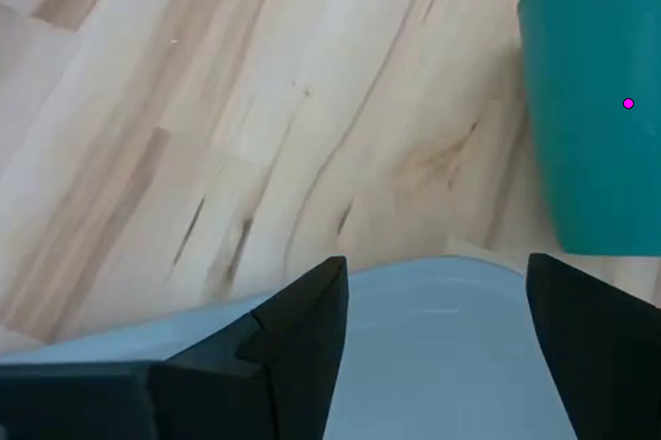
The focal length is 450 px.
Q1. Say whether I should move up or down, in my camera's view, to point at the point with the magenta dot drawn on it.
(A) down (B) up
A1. (B)

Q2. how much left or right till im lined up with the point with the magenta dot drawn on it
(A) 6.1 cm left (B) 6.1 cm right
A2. (B)

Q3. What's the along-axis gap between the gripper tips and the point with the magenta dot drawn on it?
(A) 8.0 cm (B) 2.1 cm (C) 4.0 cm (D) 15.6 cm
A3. (C)

